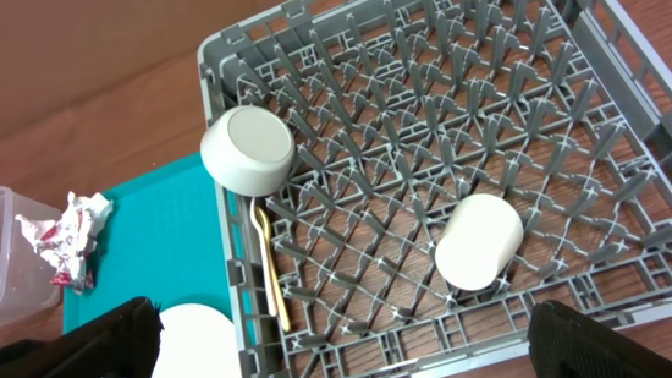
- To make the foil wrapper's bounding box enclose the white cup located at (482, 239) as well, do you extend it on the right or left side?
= right
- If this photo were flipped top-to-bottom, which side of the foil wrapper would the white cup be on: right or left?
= right
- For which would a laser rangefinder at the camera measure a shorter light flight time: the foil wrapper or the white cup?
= the white cup
